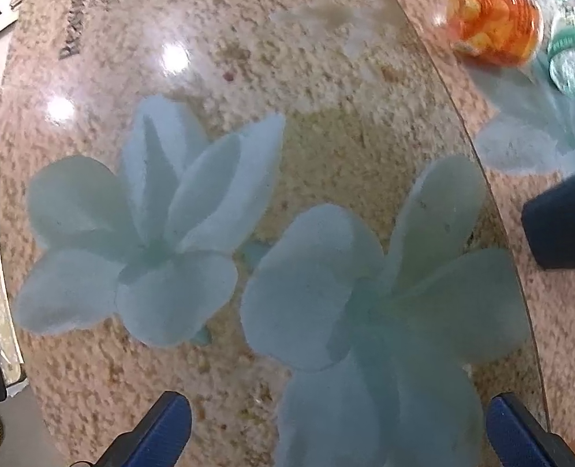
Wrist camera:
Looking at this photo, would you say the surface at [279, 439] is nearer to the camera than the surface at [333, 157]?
Yes.
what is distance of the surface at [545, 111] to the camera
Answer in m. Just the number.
0.224
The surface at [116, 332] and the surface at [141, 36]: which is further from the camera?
surface at [141, 36]
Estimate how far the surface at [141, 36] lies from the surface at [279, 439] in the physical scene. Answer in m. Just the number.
0.285
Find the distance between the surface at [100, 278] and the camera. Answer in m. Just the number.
0.186
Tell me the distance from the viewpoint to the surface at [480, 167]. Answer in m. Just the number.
0.209
